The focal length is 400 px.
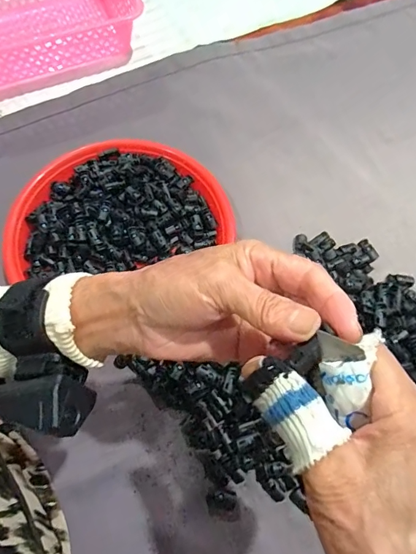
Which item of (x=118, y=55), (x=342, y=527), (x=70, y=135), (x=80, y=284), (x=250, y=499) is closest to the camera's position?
(x=342, y=527)

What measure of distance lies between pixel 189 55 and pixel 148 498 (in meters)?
0.588

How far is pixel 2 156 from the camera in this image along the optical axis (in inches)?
19.71

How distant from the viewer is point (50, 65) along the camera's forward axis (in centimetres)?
55.9

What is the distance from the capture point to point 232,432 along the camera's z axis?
396 mm

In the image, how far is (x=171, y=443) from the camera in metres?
0.406

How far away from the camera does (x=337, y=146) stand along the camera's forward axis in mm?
568

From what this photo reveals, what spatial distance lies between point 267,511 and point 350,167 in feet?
1.400

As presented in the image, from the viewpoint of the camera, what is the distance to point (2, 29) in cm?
61.0

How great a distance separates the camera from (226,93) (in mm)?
580

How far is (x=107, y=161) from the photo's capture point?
0.494 m

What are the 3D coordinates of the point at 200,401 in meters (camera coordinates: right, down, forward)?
(-0.010, 0.122, 0.417)

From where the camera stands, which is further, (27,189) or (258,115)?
(258,115)

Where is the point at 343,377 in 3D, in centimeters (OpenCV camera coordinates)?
(5.9, 4.3, 18.6)

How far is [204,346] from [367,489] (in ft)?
0.341

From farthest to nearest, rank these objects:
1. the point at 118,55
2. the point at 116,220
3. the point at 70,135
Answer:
the point at 118,55
the point at 70,135
the point at 116,220

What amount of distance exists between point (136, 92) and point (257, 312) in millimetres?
489

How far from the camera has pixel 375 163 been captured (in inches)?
22.10

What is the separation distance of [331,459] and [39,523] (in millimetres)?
316

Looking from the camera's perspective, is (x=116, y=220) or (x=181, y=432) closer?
(x=181, y=432)

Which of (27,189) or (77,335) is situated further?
(27,189)

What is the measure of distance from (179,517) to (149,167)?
37.3 cm

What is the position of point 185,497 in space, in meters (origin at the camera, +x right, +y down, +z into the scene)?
(-0.023, 0.201, 0.393)
